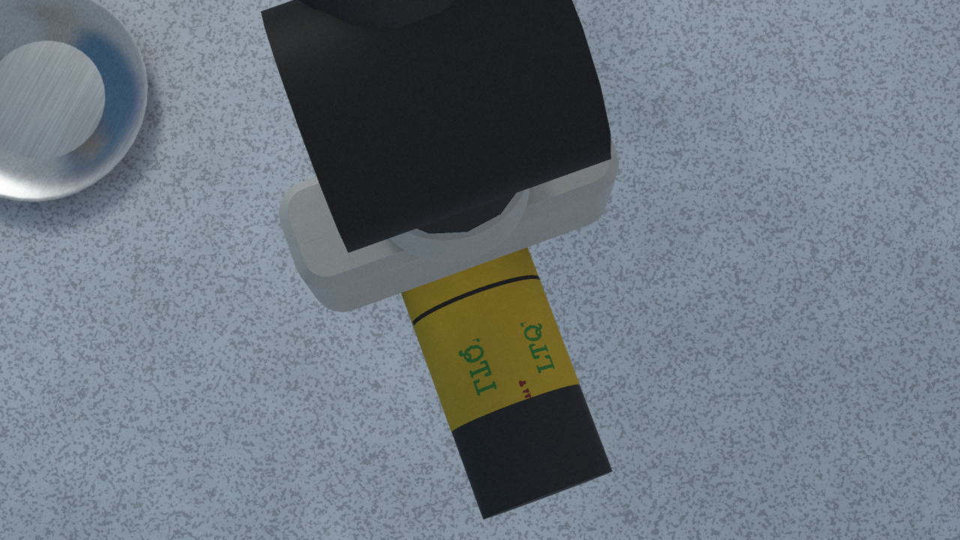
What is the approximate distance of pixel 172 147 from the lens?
3.326ft

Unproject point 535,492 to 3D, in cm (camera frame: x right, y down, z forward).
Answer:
(2.3, 9.2, 60.1)

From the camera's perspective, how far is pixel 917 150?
100.7 centimetres

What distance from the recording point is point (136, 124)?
3.271ft

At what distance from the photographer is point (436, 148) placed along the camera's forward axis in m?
0.385

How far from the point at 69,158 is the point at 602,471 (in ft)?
1.778

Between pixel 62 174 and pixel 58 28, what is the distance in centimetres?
10.6

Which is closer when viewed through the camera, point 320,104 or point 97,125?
point 320,104

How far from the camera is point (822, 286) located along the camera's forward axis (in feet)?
3.256

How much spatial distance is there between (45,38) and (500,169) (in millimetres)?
713

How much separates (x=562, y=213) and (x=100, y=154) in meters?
0.544

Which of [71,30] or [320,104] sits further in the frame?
[71,30]

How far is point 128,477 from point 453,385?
433 mm

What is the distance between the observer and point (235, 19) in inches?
40.47

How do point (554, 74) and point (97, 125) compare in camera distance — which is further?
point (97, 125)

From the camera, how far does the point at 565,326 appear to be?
3.249 ft

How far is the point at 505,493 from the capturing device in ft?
1.987

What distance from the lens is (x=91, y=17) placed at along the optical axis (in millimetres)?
1013

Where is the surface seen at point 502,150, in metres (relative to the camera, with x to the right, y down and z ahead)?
(0.006, -0.032, 0.391)

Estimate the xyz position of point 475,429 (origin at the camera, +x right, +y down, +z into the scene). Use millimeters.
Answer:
(-2, 67, 613)

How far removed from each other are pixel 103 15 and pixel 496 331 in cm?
52.1
